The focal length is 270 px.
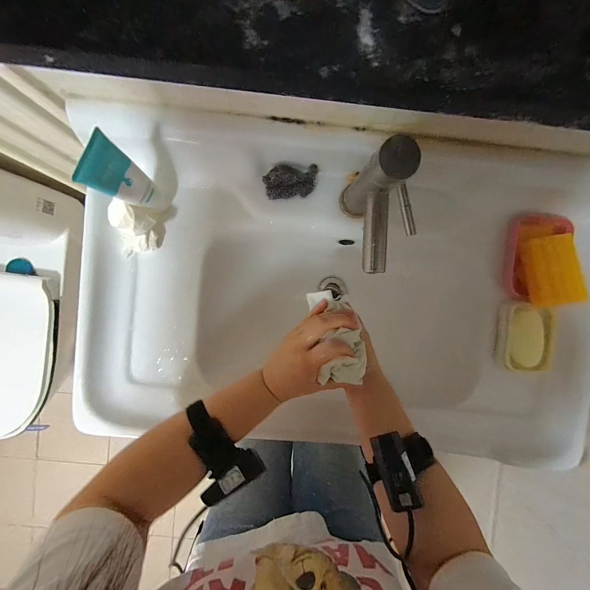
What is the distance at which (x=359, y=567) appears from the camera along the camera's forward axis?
10.18 inches

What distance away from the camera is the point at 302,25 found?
145 mm

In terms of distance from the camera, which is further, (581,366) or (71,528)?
(581,366)

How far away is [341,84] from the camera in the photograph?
153 mm

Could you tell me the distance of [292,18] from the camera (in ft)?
0.476

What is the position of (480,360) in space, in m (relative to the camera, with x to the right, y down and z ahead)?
(0.328, 0.115, 0.484)

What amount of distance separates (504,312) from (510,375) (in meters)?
0.110

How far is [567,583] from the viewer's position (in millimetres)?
439

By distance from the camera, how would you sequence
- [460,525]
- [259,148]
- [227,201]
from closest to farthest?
[460,525] → [259,148] → [227,201]

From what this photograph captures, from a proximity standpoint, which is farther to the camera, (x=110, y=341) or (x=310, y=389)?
(x=110, y=341)

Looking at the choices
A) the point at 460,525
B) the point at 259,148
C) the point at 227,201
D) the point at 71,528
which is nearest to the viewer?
the point at 71,528

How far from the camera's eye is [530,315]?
448 millimetres

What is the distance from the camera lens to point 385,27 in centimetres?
14.6

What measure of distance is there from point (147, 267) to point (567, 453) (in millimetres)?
757

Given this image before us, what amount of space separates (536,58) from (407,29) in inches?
2.83

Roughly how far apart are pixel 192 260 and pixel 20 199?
0.494 meters

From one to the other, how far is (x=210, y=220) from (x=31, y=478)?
1.614m

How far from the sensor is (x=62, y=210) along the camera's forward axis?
28.04 inches

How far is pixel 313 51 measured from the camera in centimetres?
14.7

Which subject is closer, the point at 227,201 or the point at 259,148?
the point at 259,148

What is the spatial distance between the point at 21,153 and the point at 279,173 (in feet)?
1.519

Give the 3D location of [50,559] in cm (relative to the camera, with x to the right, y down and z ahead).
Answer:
(-18.7, 20.2, 20.9)

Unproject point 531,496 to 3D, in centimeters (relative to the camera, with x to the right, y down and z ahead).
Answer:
(44.1, 37.6, 51.2)
